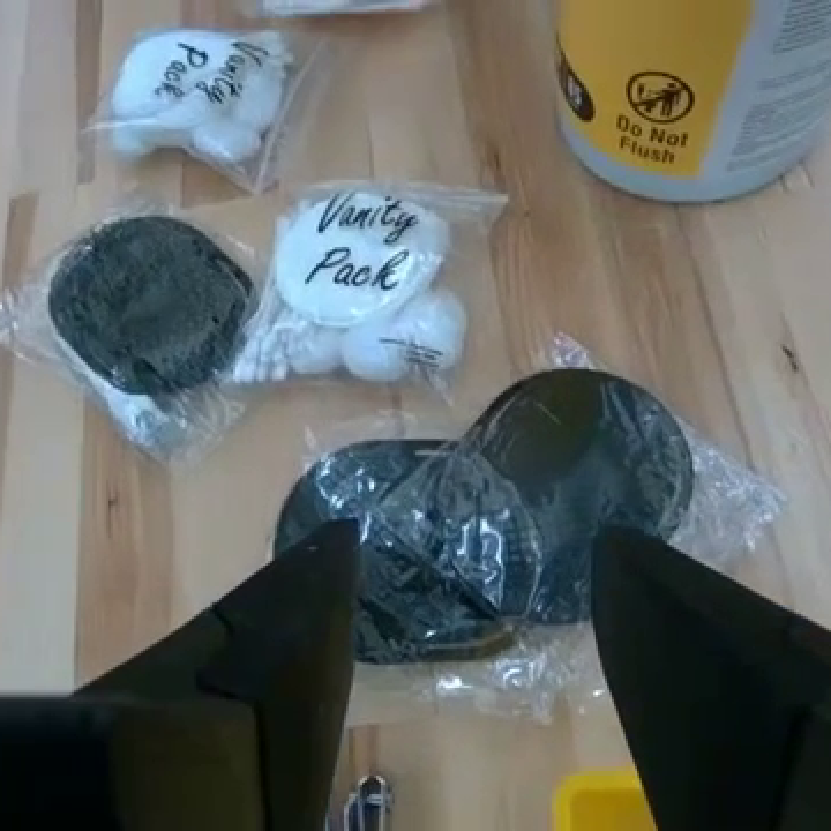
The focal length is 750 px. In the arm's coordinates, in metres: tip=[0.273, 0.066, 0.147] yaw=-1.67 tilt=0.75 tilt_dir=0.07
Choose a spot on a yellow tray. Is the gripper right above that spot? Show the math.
Yellow tray: at (601, 799)
Where the gripper would land: (505, 636)
Gap right in the picture: about 0.024 m
Gap up in the picture: about -0.044 m
Picture right, in the arm's axes = (cos(yaw), sin(yaw)) = (cos(-1.67), sin(-1.67)) = (-0.099, -0.995)
Picture up, in the arm's axes = (-sin(yaw), cos(yaw)) = (0.995, -0.099)
Move = gap right * picture right + gap up * picture up = 0.024 * (-0.099, -0.995) + (-0.044) * (0.995, -0.099) = (-0.046, -0.020) m
Target = tip + move = (0.273, 0.066) + (-0.046, -0.020) = (0.227, 0.046) m
Distance to move = sqrt((-0.046)^2 + (-0.020)^2) = 0.050 m
Lined up (within 0.02 m)? 0.050 >= 0.02, so no
